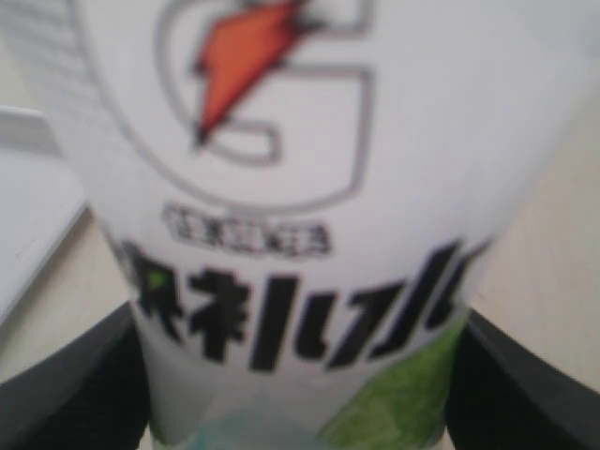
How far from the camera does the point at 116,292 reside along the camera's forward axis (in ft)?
0.541

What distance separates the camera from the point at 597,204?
0.198m

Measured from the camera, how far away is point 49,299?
0.163m

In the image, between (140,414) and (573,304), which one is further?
(573,304)

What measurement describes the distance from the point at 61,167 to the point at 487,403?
0.198m

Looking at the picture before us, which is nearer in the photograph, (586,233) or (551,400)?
(551,400)

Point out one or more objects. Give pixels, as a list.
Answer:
- bottle (282, 187)

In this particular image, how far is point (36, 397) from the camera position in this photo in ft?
0.206

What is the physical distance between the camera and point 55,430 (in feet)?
0.201

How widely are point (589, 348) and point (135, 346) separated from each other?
0.471ft

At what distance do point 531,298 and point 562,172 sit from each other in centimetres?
7.6

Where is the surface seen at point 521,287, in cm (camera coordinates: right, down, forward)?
(8.1, 3.0, 16.9)

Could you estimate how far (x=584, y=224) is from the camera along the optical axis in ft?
0.624

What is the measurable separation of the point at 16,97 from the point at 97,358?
225 millimetres

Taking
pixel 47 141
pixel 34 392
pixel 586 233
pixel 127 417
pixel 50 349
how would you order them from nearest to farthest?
pixel 34 392, pixel 127 417, pixel 50 349, pixel 586 233, pixel 47 141

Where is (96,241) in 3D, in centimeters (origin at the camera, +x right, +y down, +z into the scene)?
(-7.9, 1.5, 18.1)

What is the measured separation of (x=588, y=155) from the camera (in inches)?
8.65

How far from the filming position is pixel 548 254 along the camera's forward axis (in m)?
0.179
